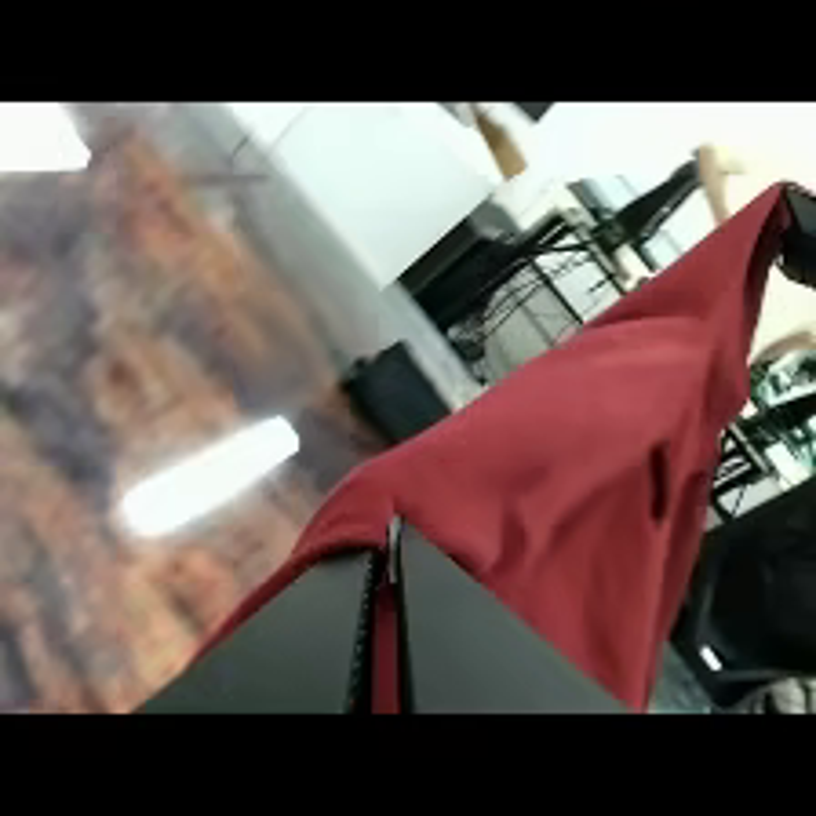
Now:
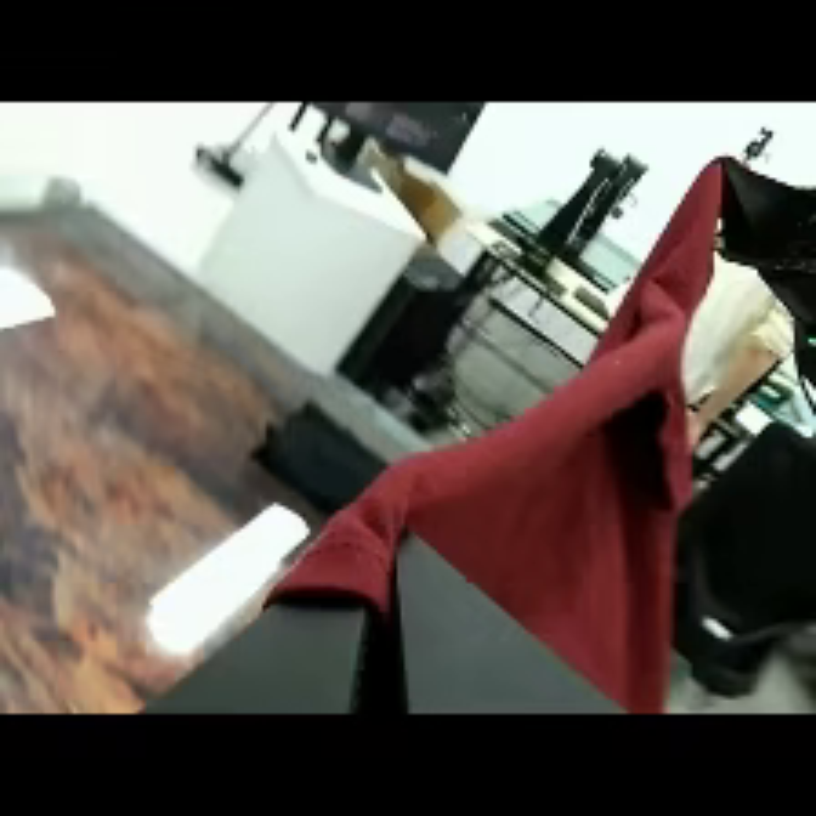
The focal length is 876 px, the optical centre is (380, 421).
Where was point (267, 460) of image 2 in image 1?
[350, 394]
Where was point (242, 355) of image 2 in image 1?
[335, 274]
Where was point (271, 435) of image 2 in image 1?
[361, 369]
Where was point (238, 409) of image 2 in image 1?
[326, 332]
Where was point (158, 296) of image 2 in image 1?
[262, 191]
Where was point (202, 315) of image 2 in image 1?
[302, 221]
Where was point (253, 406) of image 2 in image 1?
[340, 331]
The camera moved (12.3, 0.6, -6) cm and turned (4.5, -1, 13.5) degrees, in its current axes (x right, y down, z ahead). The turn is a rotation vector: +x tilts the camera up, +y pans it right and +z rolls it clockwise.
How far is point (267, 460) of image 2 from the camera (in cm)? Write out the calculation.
Same point in image 1: (350, 394)
Lens distortion: small
Corrected for the turn = (350, 394) rotated by (-4.5, 1, -13.5) degrees = (368, 468)
Disparity in x = 368 - 267 = 101 px
Pixels from centre = 368 - 380 = -12 px
Depth = (focal length * move right - pixels from centre * move ahead) / disparity = (876 * 12.3 - (-12) * (-6)) / 101 = (10774.8 - 72) / 101 = 10702.8 / 101 = 106.0 cm
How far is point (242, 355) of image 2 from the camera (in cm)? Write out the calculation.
Same point in image 1: (335, 274)
Lens distortion: small
Corrected for the turn = (335, 274) rotated by (-4.5, 1, -13.5) degrees = (326, 356)
Disparity in x = 326 - 242 = 84 px
Pixels from centre = 326 - 380 = -54 px
Depth = (focal length * move right - pixels from centre * move ahead) / disparity = (876 * 12.3 - (-54) * (-6)) / 84 = (10774.8 - 324) / 84 = 10450.8 / 84 = 124.4 cm
